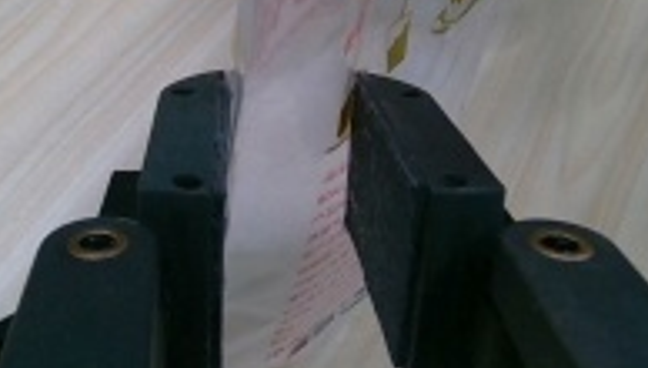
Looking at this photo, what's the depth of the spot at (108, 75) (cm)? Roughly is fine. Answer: 27 centimetres
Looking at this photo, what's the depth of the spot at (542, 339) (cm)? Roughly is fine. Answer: 7 centimetres
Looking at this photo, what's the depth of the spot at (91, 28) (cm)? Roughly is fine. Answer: 28 centimetres
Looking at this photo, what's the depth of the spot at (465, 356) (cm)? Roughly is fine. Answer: 9 centimetres
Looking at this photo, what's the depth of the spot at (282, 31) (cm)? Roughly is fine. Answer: 10 centimetres
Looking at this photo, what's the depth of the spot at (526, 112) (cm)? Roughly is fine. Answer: 29 centimetres
